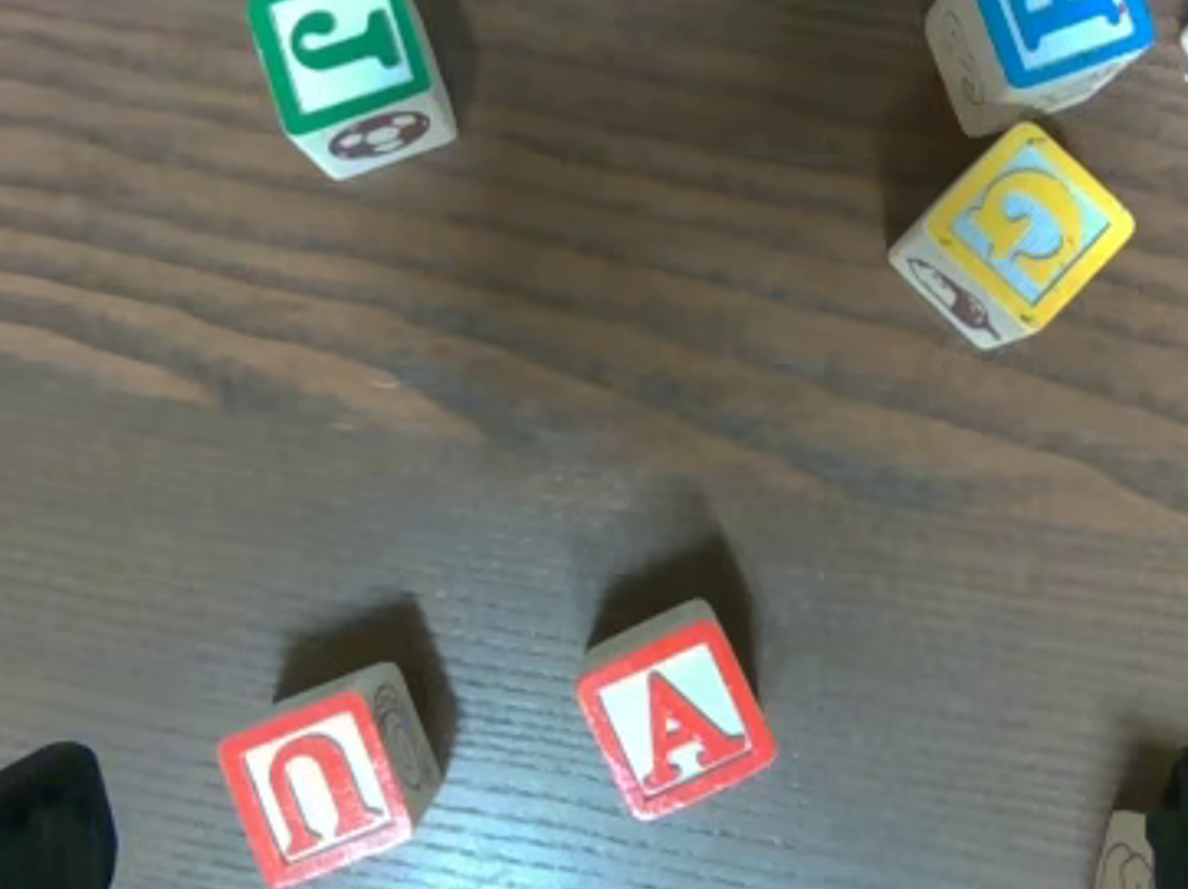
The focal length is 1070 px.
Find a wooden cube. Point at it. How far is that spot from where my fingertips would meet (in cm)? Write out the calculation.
Where the fingertips would meet: at (611, 808), depth: about 9.5 cm
Wooden cube: at (1018, 234), depth: about 20.1 cm
Ahead = object depth - fingertip depth = 20.1 - 9.5 = 10.6 cm
Right of the fingertips: about 7.6 cm
Down from the fingertips: about -7.1 cm
Total distance = sqrt(ahead^2 + right^2 + down^2) = sqrt(10.6^2 + 7.6^2 + (-7.1)^2) = 14.9 cm
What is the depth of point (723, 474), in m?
0.230
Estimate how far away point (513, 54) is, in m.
0.234
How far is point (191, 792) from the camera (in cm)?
23.0
